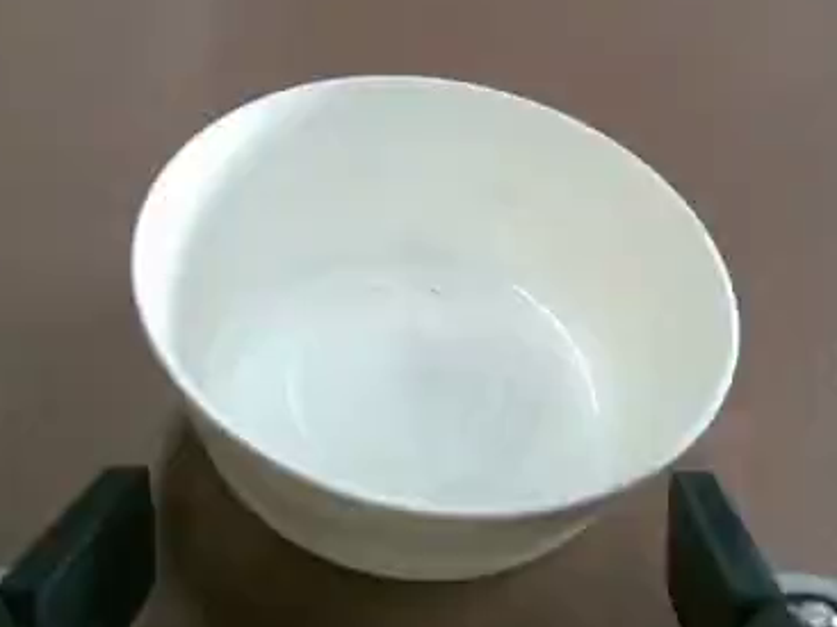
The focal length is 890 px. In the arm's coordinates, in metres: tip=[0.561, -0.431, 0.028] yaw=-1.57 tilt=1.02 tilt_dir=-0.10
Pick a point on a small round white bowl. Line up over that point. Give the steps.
Small round white bowl: pixel (436, 320)
Spot straight below the gripper: (397, 566)
Gap right in the image ≈ 0.004 m
Gap up in the image ≈ 0.055 m
Image right, in the arm's axes = (cos(yaw), sin(yaw)) = (cos(-1.57), sin(-1.57)) = (0.001, -1.000)
Image up, in the arm's axes = (-sin(yaw), cos(yaw)) = (1.000, 0.001)
Move = gap right × image right + gap up × image up = 0.004 × (0.001, -1.000) + 0.055 × (1.000, 0.001) = (0.055, -0.004) m
New position = tip + move = (0.561, -0.431) + (0.055, -0.004) = (0.616, -0.435) m
Distance to move = √(0.055² + (-0.004)²) = 0.055 m
Lined up to begin with (within 0.02 m)? 0.055 ≥ 0.02, so no
